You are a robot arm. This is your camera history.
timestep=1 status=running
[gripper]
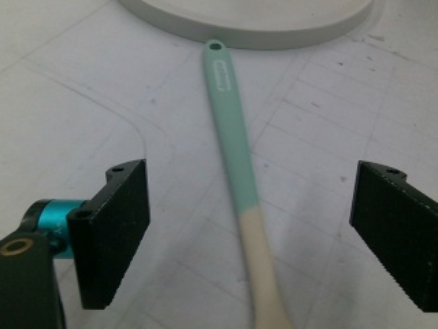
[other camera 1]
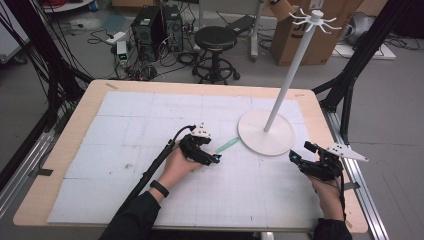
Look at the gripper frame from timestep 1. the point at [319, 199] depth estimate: 12.5 cm.
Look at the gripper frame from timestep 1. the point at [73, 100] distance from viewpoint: 14.5 cm.
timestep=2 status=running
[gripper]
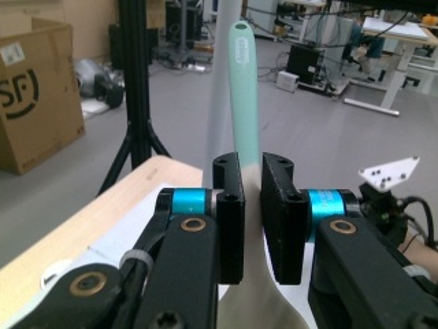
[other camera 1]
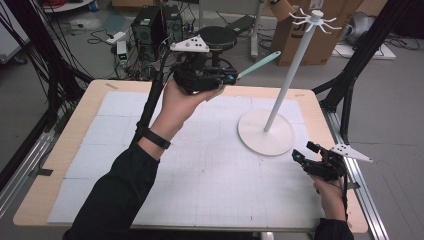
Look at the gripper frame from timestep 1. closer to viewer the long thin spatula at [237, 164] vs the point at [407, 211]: The point at [407, 211].
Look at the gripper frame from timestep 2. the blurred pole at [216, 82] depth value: 26.6 cm.
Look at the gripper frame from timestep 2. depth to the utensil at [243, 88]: 11.5 cm.
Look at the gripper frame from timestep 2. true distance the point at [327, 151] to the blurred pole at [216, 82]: 187.7 cm.
